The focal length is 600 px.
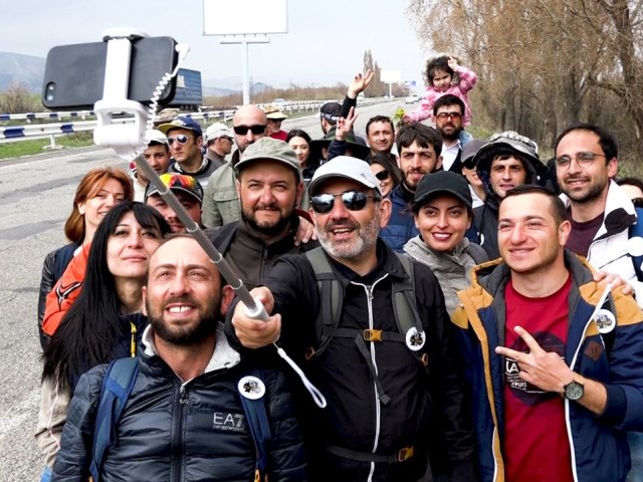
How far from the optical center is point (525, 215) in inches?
93.1

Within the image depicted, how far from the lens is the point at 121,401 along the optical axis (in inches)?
81.9

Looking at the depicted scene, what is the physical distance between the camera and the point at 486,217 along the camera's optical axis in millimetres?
3617

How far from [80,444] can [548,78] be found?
13.6 meters

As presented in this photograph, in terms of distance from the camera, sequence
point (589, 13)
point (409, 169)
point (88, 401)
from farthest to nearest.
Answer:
point (589, 13), point (409, 169), point (88, 401)

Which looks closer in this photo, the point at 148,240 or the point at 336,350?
the point at 336,350

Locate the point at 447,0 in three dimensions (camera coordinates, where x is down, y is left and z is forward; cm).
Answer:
(-780, -409, 1954)

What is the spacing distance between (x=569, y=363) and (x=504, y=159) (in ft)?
5.40

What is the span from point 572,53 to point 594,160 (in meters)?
10.1

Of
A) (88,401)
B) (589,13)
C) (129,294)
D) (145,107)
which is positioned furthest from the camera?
(589,13)

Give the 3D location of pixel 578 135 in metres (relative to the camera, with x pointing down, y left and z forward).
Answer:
(-0.54, -1.30, 3.05)

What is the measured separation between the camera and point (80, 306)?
2649mm

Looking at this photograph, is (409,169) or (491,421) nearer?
(491,421)

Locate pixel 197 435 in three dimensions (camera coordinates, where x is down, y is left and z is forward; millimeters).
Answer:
(663, 423, 2070)

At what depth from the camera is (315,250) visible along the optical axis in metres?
2.39

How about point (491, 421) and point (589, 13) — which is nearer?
point (491, 421)

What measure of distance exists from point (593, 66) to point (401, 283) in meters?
11.3

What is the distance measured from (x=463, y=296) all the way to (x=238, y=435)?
1008mm

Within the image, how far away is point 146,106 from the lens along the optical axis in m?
1.29

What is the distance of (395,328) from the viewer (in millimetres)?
2213

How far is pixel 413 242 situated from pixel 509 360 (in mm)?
891

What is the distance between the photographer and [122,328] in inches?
101

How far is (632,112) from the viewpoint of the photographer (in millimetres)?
11984
